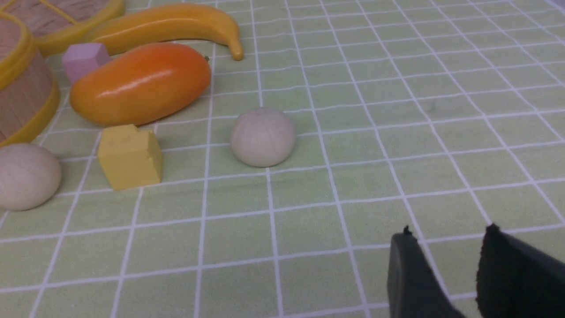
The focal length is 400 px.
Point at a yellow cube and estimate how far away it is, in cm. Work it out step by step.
Location: (130, 155)
Edge pixels: (124, 125), (135, 187)
Size in pixels = √((135 − 124)² + (187 − 125)²) = 63 px
Physical size ≈ 4.8 cm
Distance = focal length × physical size ÷ size in pixels = 400 × 4.8 ÷ 63 = 30.5 cm
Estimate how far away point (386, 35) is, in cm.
47.7
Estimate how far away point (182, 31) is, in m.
0.482
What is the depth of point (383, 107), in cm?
37.3
